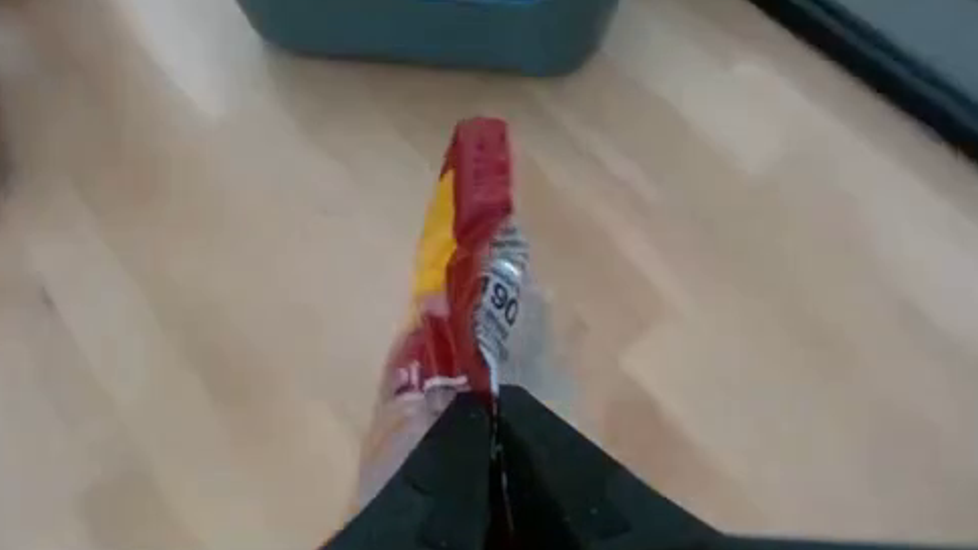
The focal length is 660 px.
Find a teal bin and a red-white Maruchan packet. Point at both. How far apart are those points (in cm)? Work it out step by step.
Teal bin: pixel (534, 37), depth ≈ 38.1 cm
Red-white Maruchan packet: pixel (471, 342), depth ≈ 11.2 cm
Difference in the image plane ≈ 17.5 cm
Depth difference = 38.1 − 11.2 = 26.9 cm
Total distance = √(difference in the image plane² + depth difference²) = √(17.5² + 26.9²) = 32.1 cm
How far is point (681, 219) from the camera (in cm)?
37.6
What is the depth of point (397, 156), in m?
0.41
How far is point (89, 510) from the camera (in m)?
0.35
